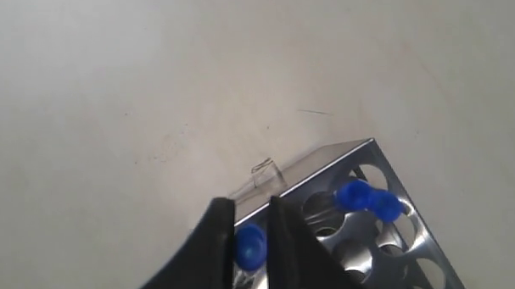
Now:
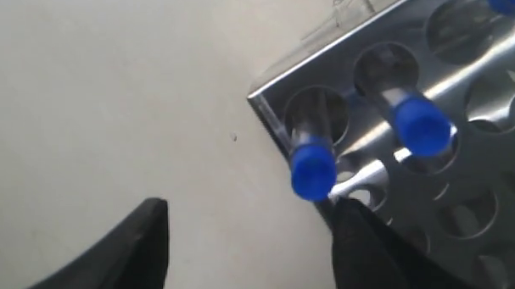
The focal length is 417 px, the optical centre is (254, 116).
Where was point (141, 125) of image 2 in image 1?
[90, 268]
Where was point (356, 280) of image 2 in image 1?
on the gripper
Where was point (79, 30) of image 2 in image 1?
[47, 187]
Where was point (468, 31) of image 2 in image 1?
[330, 213]
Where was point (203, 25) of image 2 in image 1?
[151, 183]
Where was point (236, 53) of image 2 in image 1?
[176, 207]
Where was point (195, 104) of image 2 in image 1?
[139, 249]
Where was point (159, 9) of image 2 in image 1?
[116, 171]
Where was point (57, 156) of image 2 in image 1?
out of view
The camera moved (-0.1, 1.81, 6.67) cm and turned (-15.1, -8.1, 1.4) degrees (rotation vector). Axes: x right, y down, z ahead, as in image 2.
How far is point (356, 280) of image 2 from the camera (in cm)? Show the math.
In image 1: it moves with the camera, so can't triangulate
Depth: about 9.8 cm
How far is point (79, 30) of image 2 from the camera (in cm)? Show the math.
In image 1: (47, 187)
Lens distortion: small
Without the rotation = (47, 187) rotated by (15.1, 8.1, -1.4) degrees = (118, 79)
Shift in y = 79 - 30 = 49 px
Pixels from centre = 79 - 116 = -37 px
Depth = (focal length * move down - pixels from centre * move ahead) / shift = (417 * 1.81 - (-37) * 6.67) / 49 = (754.77 - (-246.79)) / 49 = 1001.56 / 49 = 20.4 cm
